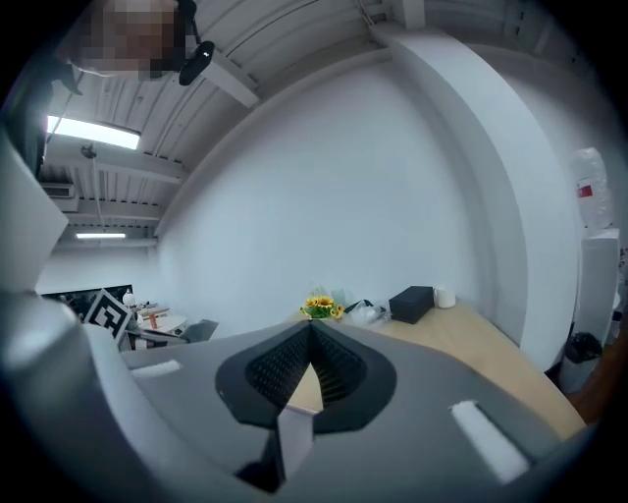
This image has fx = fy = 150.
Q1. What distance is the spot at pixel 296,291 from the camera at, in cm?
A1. 103.0 centimetres

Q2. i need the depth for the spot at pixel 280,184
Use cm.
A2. 102.4 centimetres

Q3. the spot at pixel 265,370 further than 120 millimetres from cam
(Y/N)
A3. N

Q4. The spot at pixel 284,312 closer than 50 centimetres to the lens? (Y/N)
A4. N

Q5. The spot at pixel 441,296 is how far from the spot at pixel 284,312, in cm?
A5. 102.2 centimetres

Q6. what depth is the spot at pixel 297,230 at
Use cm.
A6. 99.7 centimetres

